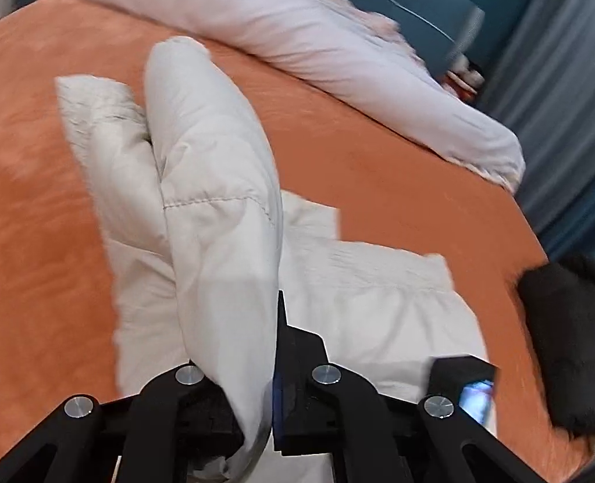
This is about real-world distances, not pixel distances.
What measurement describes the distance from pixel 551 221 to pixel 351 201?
1386 mm

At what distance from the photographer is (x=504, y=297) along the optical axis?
69.1 centimetres

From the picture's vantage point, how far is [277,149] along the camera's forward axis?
2.013 feet

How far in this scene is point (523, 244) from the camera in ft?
3.219

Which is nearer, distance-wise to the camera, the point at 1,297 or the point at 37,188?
the point at 1,297

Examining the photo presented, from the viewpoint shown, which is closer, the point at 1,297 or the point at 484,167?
the point at 1,297

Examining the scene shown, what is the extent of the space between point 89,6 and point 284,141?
0.666m

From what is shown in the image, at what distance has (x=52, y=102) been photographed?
412mm

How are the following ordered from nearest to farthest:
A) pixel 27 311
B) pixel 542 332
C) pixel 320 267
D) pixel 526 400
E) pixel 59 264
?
pixel 27 311 → pixel 59 264 → pixel 320 267 → pixel 526 400 → pixel 542 332

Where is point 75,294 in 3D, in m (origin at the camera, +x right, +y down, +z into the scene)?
(-0.201, 0.053, 0.282)

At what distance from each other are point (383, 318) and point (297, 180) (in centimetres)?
29.0

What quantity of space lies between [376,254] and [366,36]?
93.3cm

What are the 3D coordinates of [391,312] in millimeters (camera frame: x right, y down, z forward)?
(102, 78, 377)

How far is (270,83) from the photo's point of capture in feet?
2.624

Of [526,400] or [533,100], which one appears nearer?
[526,400]

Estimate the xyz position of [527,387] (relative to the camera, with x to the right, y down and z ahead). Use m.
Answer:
(0.432, 0.277, 0.531)

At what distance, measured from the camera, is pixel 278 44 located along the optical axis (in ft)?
2.692

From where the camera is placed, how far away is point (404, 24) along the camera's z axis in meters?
1.554

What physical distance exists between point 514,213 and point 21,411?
137.8cm

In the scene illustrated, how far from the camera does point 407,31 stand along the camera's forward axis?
1.581 m

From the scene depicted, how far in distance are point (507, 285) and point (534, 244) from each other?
45.4 centimetres

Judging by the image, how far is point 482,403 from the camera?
203 mm

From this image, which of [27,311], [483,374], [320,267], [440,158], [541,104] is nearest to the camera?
[483,374]
